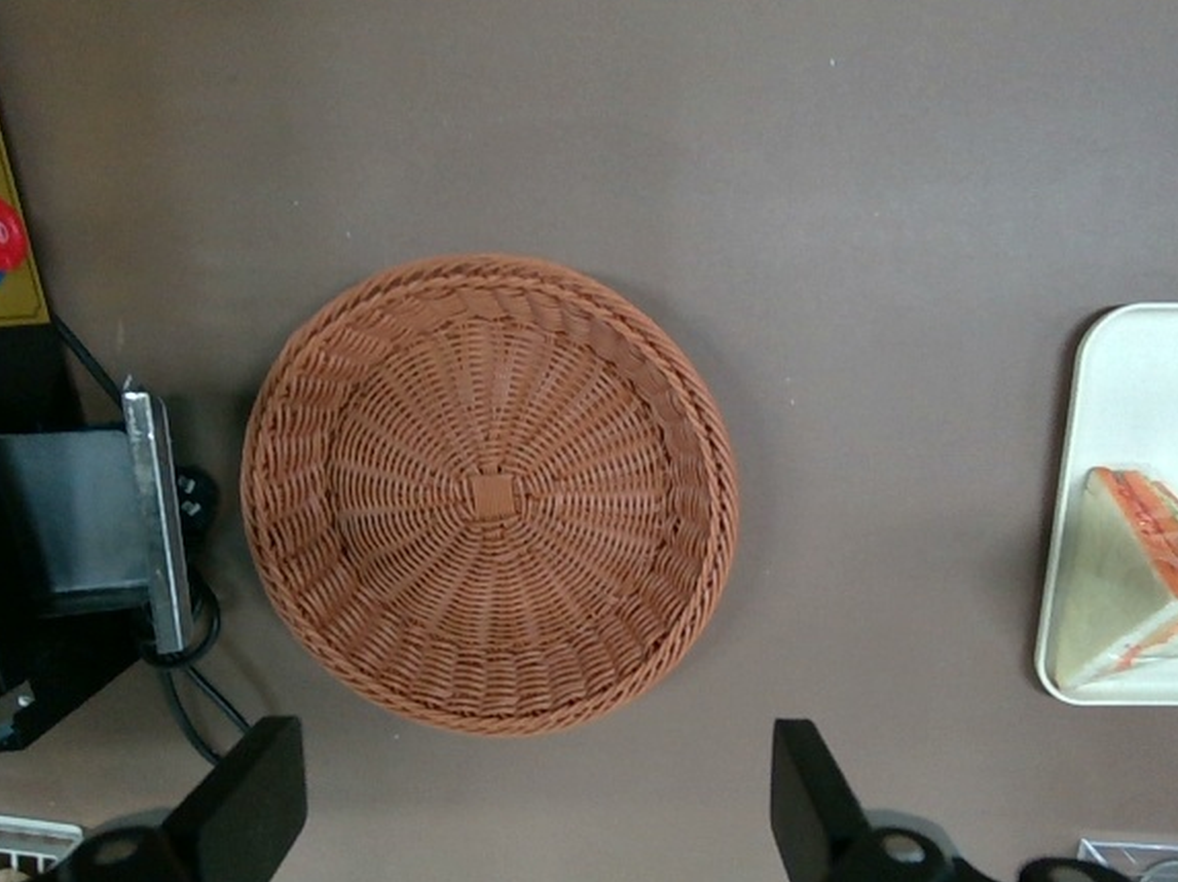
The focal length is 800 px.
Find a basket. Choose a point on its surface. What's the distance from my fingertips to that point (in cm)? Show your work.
Where the fingertips would meet: pixel (544, 728), depth ≈ 16.3 cm
Basket: pixel (490, 504), depth ≈ 50.6 cm
Ahead = object depth - fingertip depth = 50.6 - 16.3 = 34.3 cm
Right of the fingertips ≈ -6.0 cm
Down from the fingertips ≈ -3.3 cm
Straight-line distance = √(ahead² + right² + down²) = √(34.3² + (-6.0)² + (-3.3)²) = 35.0 cm
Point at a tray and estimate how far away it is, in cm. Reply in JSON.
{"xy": [1162, 401], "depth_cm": 49.2}
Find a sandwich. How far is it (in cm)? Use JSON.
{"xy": [1154, 591], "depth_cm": 43.3}
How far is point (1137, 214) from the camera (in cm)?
46.7
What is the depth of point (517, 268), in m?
0.43
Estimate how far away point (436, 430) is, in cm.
49.4
